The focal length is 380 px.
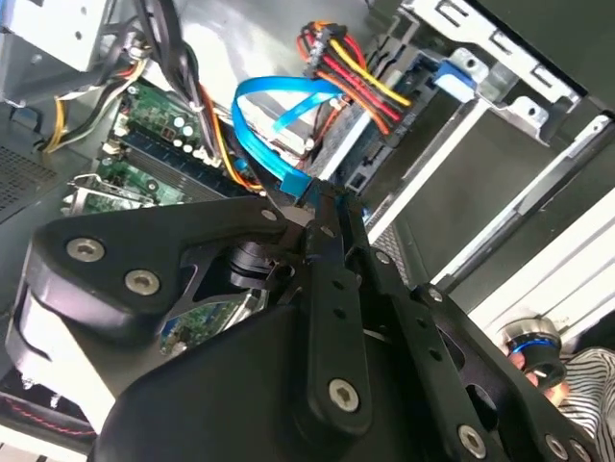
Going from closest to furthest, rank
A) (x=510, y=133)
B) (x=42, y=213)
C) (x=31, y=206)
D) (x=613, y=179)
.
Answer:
1. (x=613, y=179)
2. (x=510, y=133)
3. (x=31, y=206)
4. (x=42, y=213)

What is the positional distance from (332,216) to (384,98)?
0.225 ft

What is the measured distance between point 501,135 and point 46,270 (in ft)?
0.839

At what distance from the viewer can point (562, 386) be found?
421mm

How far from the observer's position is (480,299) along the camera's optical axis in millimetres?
198

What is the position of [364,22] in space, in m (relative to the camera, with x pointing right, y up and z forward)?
(0.045, 0.157, 0.288)

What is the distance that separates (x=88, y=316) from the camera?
6.5cm

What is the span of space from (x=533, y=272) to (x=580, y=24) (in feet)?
1.068

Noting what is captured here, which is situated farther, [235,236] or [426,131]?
[426,131]

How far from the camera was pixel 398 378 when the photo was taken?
0.082 metres

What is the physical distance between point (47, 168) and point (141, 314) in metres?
0.314

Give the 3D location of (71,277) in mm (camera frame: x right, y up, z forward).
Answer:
(-39, -8, 63)

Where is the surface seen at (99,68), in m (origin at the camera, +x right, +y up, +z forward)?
(-0.131, 0.101, 0.239)

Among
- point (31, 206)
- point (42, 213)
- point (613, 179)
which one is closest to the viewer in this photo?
point (613, 179)

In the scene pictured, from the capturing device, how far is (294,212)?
0.123 meters

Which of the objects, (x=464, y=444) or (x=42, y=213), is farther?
(x=42, y=213)

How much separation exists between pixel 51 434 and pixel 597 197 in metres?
0.390

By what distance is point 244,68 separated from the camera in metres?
0.309

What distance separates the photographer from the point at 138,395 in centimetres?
5.6

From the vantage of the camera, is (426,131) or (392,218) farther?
(392,218)

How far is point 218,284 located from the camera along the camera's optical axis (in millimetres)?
104

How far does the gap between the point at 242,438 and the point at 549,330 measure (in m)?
0.469

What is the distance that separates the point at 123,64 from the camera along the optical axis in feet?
0.879
